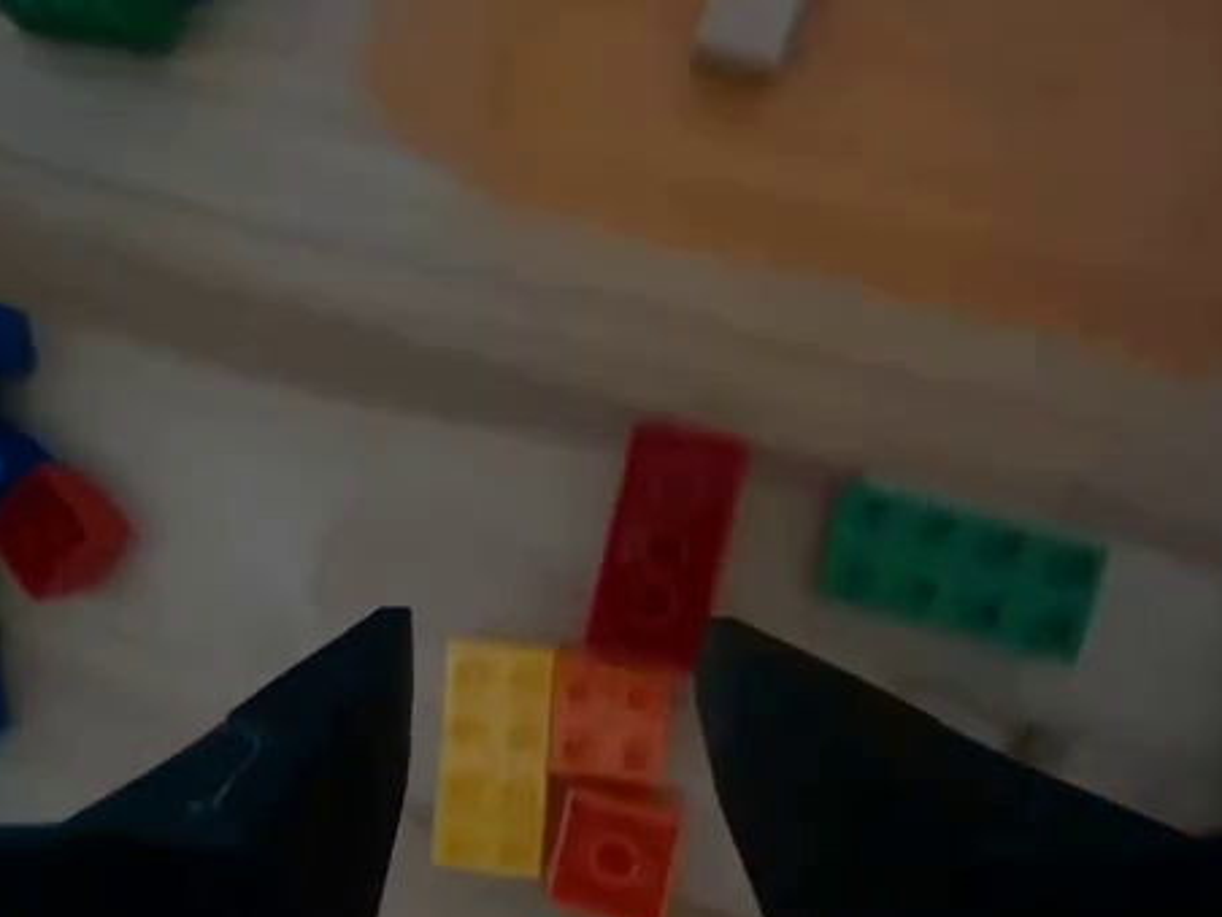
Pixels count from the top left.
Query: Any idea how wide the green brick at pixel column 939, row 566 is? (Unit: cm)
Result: It's about 3.1 centimetres across.
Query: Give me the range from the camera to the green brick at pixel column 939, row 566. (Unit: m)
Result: 0.225 metres from the camera.
